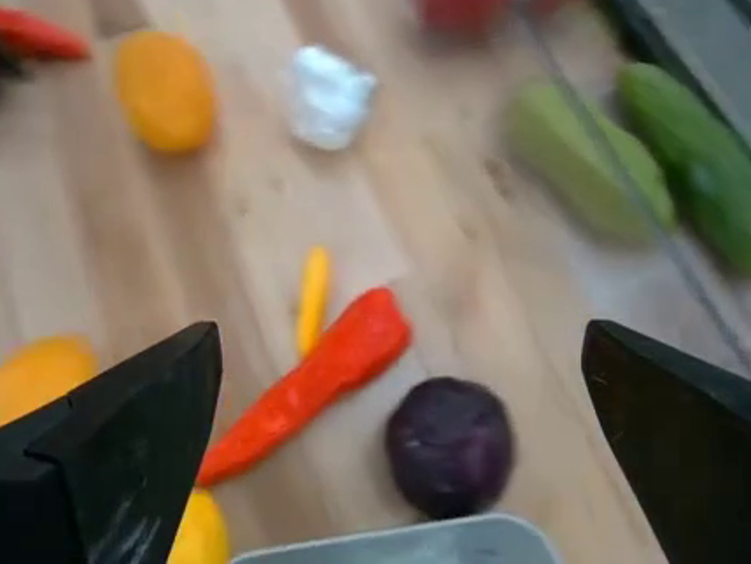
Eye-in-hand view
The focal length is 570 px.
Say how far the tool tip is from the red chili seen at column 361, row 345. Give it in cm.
18.3 centimetres.
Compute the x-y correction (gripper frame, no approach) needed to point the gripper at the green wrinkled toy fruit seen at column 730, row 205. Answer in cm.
21.6 centimetres to the right / 3.6 centimetres down.
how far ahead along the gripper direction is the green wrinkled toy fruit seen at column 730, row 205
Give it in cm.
22.8 centimetres.
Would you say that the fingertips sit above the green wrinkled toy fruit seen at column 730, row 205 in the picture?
No.
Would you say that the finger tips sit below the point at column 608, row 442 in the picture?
No.
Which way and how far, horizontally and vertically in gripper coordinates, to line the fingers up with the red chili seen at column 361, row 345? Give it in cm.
0.5 centimetres to the left / 9.1 centimetres down.
